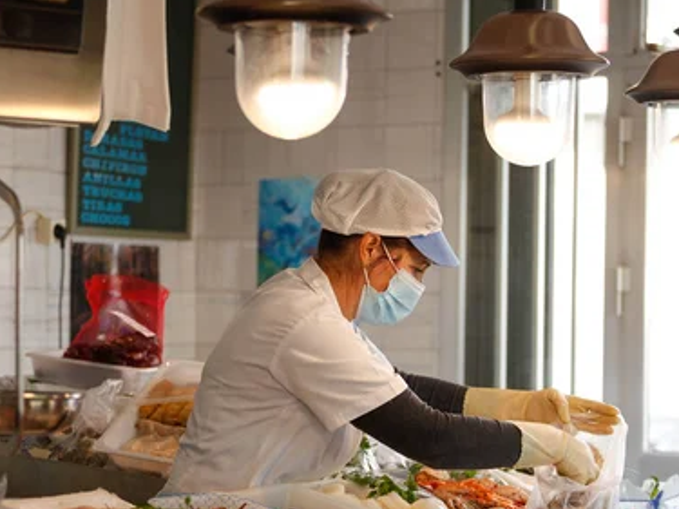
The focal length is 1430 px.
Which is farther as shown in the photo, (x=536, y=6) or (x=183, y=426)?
(x=183, y=426)

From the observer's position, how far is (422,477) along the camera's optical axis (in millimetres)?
4098

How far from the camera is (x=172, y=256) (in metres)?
7.02

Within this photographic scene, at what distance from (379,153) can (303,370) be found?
3302mm

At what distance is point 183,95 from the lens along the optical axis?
7093 mm

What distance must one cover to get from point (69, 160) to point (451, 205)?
5.61ft

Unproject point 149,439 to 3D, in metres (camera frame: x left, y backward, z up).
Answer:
(0.56, -4.22, -0.54)

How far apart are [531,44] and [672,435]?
3.06 meters

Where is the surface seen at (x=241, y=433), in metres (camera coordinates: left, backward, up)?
(0.24, -3.56, -0.45)

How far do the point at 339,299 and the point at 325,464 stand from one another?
0.42 meters

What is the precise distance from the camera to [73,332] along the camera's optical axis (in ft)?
20.9

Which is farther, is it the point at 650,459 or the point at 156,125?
the point at 650,459

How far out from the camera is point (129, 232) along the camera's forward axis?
669 cm

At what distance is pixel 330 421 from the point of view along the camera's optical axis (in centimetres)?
341

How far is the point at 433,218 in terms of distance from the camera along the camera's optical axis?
11.8 ft

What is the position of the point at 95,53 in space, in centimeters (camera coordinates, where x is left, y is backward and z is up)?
(58, -344, 48)

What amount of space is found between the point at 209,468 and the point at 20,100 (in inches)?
40.1

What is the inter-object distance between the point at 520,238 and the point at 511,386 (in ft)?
2.19

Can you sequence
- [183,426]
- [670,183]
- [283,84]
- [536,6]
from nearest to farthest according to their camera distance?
[283,84] < [536,6] < [183,426] < [670,183]

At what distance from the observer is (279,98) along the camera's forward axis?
2.87 metres

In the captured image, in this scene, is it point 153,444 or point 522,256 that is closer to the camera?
point 153,444

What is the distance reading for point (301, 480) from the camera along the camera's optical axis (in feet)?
12.0

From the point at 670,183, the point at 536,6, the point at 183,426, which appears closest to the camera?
the point at 536,6
